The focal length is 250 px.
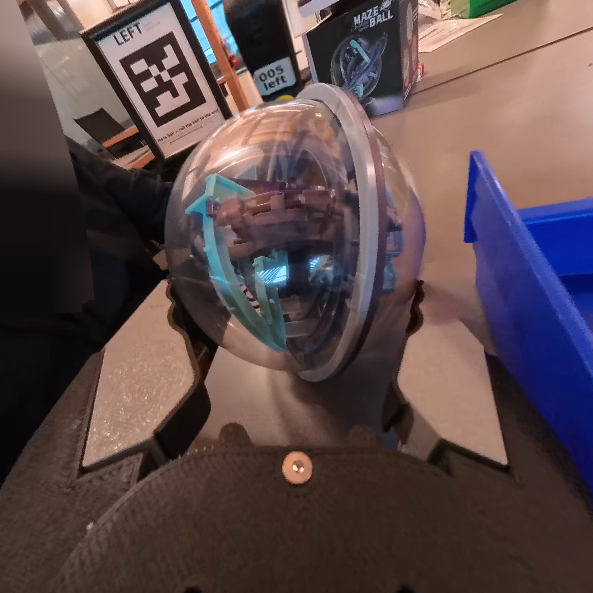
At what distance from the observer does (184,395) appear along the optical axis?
0.067 m

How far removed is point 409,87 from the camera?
1.654ft

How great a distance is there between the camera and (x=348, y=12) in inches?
16.50

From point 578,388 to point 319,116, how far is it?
12.8cm

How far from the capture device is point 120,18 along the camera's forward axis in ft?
1.914

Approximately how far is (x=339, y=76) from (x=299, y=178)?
0.553 m

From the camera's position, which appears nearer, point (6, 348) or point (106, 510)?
point (106, 510)

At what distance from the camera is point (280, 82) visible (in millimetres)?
246

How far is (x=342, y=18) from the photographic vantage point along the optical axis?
42.6 cm

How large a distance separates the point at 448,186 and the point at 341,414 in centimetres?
27.8

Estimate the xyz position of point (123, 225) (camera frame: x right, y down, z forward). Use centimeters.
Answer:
(-25.9, -10.6, 37.3)

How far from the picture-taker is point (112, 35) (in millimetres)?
594

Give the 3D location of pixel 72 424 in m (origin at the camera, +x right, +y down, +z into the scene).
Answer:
(-0.055, 0.031, 0.061)

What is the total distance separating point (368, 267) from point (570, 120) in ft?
1.302

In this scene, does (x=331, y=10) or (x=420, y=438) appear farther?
(x=331, y=10)

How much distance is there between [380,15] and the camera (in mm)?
409

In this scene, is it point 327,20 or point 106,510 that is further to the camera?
point 327,20

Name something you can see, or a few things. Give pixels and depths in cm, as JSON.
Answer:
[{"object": "maze ball", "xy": [288, 244], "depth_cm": 10.3}, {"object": "bench", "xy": [449, 144], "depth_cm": 34.5}]
